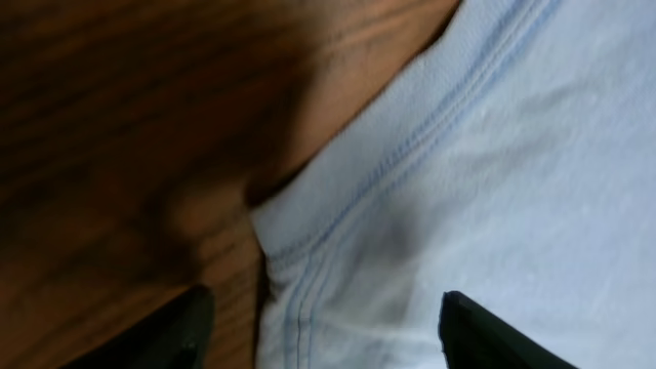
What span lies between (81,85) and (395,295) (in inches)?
4.53

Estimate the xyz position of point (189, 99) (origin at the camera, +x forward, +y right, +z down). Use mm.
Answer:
(82, -35, -21)

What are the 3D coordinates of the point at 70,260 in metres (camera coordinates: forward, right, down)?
(0.092, -0.073, 0.021)

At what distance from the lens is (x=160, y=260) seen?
9.8cm

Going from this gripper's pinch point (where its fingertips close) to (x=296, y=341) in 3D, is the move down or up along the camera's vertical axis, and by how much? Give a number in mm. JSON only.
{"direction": "down", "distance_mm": 25}

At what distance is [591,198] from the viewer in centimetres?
12.7

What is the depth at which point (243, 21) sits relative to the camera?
7.8 centimetres

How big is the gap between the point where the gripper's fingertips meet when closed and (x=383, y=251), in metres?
0.030

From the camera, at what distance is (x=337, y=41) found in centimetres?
8.4

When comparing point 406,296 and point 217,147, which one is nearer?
point 217,147

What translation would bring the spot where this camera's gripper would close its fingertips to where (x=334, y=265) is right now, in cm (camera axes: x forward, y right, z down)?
(1.8, 0.3, -0.6)

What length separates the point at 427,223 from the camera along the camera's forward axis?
0.376ft

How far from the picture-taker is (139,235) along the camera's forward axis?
0.094 meters

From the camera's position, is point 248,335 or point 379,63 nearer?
point 379,63

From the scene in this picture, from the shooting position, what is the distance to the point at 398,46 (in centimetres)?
8.8

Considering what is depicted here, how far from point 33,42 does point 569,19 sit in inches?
5.38

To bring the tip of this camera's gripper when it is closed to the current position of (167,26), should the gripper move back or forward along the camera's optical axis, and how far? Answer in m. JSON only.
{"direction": "back", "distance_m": 0.020}

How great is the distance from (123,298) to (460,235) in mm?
113

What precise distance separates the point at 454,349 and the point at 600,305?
12.2 cm

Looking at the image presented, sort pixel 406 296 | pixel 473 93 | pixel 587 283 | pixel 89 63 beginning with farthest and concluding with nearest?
pixel 587 283
pixel 406 296
pixel 473 93
pixel 89 63

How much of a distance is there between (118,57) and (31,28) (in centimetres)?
1.6

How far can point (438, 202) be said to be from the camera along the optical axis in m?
0.112

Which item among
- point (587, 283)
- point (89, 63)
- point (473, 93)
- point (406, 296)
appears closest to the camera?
point (89, 63)

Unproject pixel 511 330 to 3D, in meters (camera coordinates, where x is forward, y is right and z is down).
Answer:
(0.069, 0.038, 0.030)

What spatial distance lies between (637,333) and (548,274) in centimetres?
8.8

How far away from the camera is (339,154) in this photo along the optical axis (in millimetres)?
97

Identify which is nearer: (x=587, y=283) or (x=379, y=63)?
(x=379, y=63)
